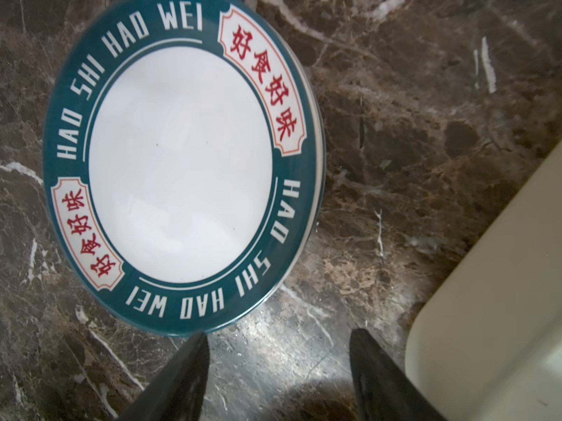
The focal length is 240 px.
Prompt: I want to know how far the point at <254, 283> is from the camera. Round it. Use a full sentence.
Response: Looking through the camera, the point at <254, 283> is about 12 centimetres away.

Prompt: quick check: the point at <279, 231> or the point at <134, 335> closer to cam? Use a full sentence.
Response: Between the point at <279, 231> and the point at <134, 335>, the one more in the foreground is the point at <279, 231>.

Prompt: For the log: distance between the point at <184, 188> and the point at <254, 283>? Round it. Use a full sentence.
Response: The real-world distance between the point at <184, 188> and the point at <254, 283> is approximately 7 centimetres.

Prompt: How far from the camera would you say the point at <184, 188> is? Round it. Use a full sentence.
Response: The z-distance from the camera to the point at <184, 188> is 15 centimetres.

Prompt: What distance separates the point at <384, 68> from the camera? Round it. Use a full sentence.
Response: From the viewpoint of this photo, the point at <384, 68> is 13 centimetres away.

